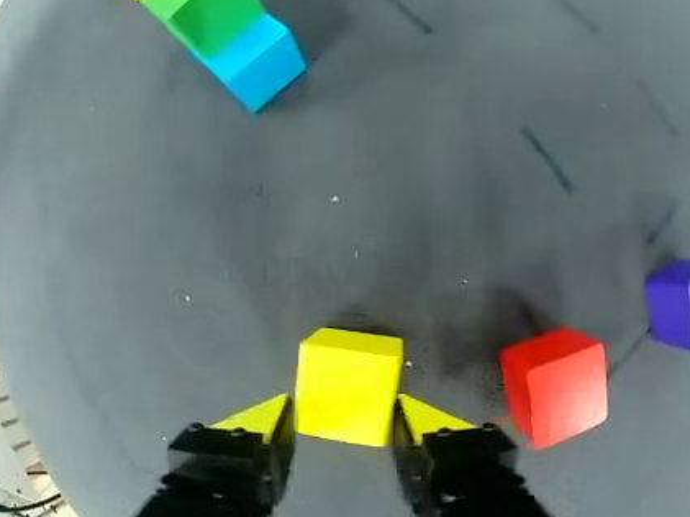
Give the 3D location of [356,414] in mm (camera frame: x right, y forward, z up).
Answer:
(3, 94, -46)

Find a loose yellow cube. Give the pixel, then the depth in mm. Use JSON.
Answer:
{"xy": [348, 384], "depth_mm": 95}

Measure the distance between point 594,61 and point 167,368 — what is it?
0.25m

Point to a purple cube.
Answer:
[687,302]

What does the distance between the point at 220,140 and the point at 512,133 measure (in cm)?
12.1

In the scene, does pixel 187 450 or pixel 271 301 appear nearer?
pixel 187 450

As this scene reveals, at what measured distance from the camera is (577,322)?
11.5cm

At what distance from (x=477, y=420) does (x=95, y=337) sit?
0.19 meters

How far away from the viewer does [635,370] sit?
0.11 metres

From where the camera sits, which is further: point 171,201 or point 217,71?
point 171,201

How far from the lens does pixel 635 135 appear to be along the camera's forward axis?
11.2cm

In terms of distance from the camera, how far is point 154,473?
5.53 inches

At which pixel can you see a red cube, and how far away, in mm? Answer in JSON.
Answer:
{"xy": [554, 384], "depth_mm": 88}

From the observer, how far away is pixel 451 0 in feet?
0.41

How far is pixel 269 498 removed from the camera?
0.223 feet

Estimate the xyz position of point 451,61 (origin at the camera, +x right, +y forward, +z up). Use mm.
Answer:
(44, 124, 84)

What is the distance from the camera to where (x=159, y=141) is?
142 millimetres

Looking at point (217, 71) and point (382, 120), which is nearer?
point (217, 71)

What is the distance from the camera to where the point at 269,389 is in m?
0.13

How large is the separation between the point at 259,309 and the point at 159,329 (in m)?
0.05
